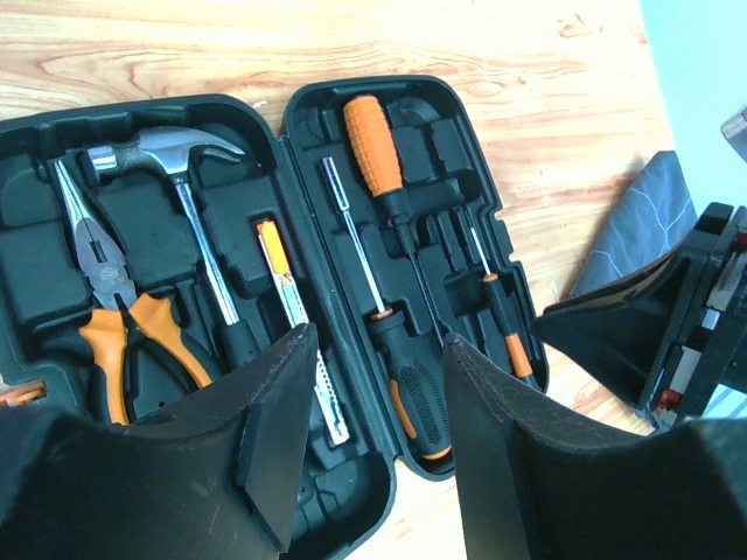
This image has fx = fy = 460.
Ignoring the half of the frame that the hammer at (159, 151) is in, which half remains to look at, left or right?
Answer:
Right
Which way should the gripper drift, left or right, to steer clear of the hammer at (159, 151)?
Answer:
Right
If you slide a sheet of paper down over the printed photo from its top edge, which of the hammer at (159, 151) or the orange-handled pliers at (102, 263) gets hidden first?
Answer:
The hammer
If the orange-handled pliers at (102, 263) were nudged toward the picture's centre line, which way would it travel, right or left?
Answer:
Right
